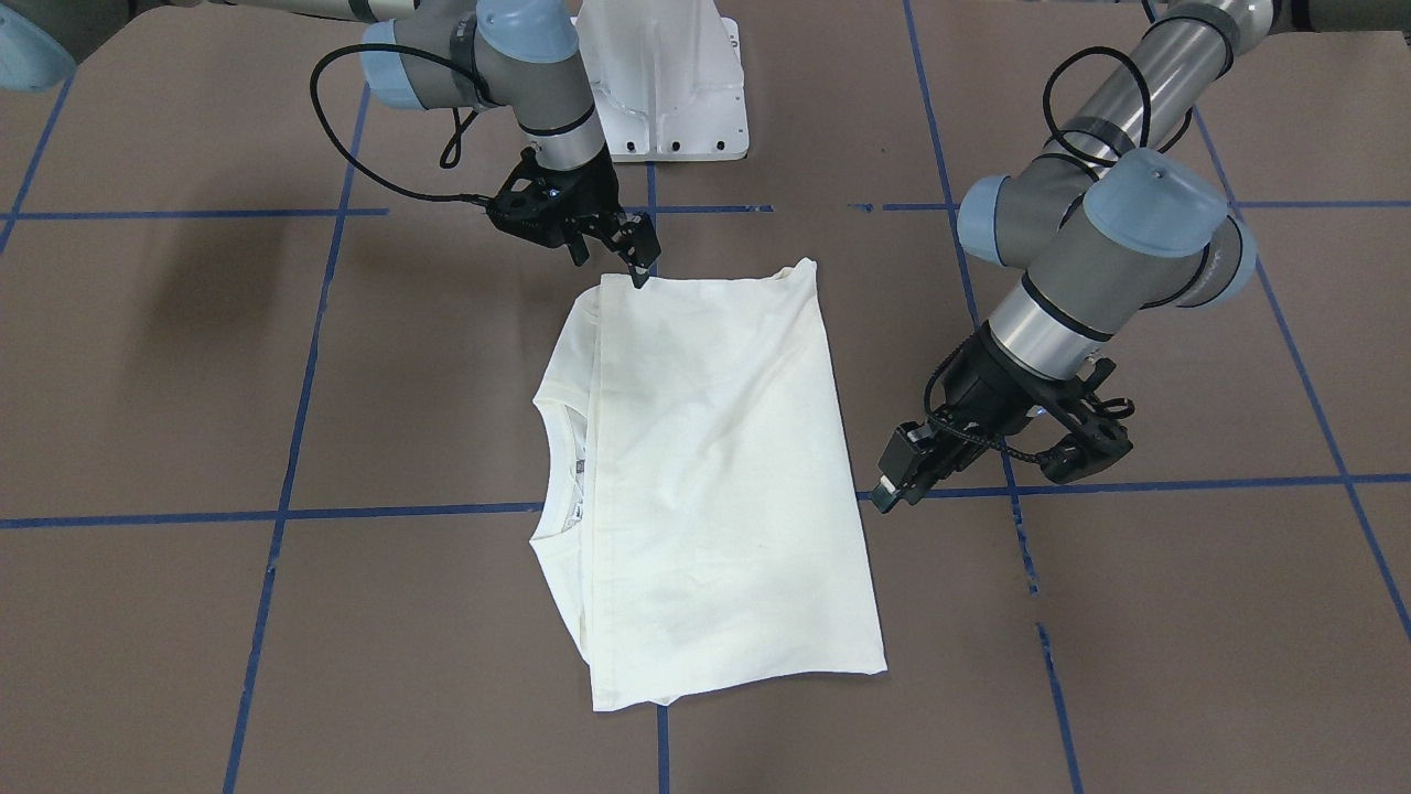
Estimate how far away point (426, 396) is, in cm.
87.6
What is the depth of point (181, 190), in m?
0.974
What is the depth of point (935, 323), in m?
0.953
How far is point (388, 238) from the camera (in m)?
0.963
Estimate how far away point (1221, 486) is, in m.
0.876
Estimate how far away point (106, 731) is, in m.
0.721
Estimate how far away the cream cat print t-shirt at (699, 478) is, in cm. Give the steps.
Endpoints: (546, 503), (852, 453)
Actual size ≈ 34.1 cm
Size in pixels = √((852 - 546)² + (503 - 453)²) = 310 px
Focal length ≈ 760 px
Depth = focal length × actual size / size in pixels = 760 × 34.1 / 310 = 83.6 cm
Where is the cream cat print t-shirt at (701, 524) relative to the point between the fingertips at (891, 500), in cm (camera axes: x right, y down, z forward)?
-17.0, 4.3, 13.7
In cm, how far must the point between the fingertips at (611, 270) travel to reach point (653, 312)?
7.1
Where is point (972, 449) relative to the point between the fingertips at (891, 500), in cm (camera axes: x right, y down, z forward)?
5.3, -4.9, -5.6
